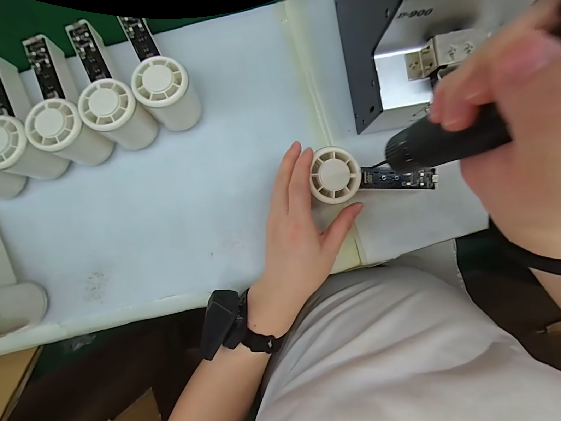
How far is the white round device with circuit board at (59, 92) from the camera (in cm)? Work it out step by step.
Edge pixels: (22, 41), (92, 166)
True size ≈ 16.7 cm
Size in the image = √((92 − 22)² + (166 − 41)²) = 143 px
Focal length ≈ 250 px
Distance from the camera = focal length × true size ÷ size in the image = 250 × 16.7 ÷ 143 = 29.2 cm
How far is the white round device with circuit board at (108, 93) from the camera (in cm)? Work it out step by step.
Edge pixels: (65, 26), (146, 147)
True size ≈ 16.9 cm
Size in the image = √((146 − 65)² + (147 − 26)²) = 146 px
Distance from the camera = focal length × true size ÷ size in the image = 250 × 16.9 ÷ 146 = 28.9 cm
